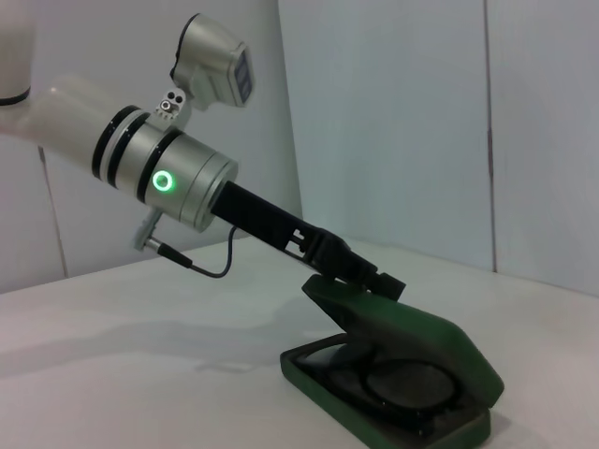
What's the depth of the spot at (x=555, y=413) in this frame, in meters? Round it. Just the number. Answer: 0.38
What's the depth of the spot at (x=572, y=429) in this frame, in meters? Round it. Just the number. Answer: 0.36
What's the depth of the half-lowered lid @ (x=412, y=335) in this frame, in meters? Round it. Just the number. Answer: 0.35
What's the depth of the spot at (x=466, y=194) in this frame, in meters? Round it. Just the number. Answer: 0.65
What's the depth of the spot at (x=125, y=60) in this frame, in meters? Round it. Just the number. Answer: 0.79
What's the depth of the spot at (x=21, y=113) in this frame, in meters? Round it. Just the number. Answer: 0.37
